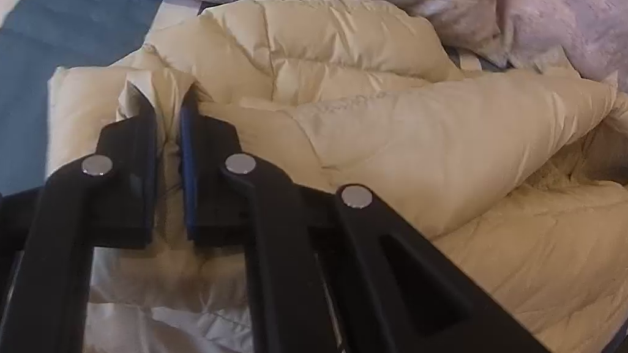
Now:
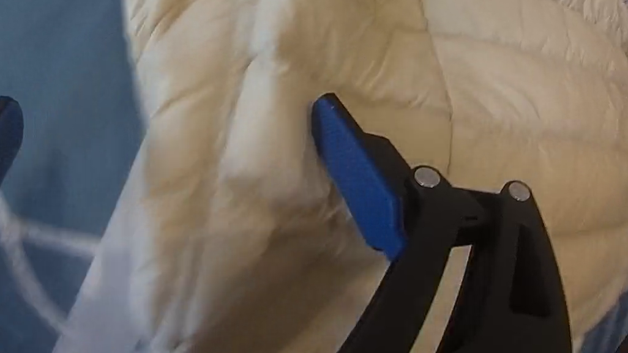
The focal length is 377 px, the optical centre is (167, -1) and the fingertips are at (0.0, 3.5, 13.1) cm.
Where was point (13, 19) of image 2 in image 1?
out of view
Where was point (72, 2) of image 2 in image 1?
[14, 100]
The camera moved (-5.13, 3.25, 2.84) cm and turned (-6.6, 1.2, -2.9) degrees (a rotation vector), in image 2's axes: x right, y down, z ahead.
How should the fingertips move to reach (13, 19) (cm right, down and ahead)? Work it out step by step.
In image 1: out of view, so can't triangulate
Depth by eye ≈ 17.4 cm
Right of the camera ≈ -7.6 cm
Down from the camera ≈ 1.0 cm
From the fingertips = (right, down, depth) - fingertips = (-7.6, 1.0, 17.4) - (0.0, 3.5, 13.1) = (-7.6, -2.5, 4.3) cm
Is that point where the fingertips would close? no
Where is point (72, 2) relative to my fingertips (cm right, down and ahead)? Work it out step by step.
In image 1: (14, 100)
Lens distortion: too large to triangulate
Depth by eye ≈ 18.4 cm
Right of the camera ≈ -4.8 cm
Down from the camera ≈ 0.1 cm
From the fingertips = (right, down, depth) - fingertips = (-4.8, 0.1, 18.4) - (0.0, 3.5, 13.1) = (-4.8, -3.4, 5.3) cm
Is that point where the fingertips would close? no
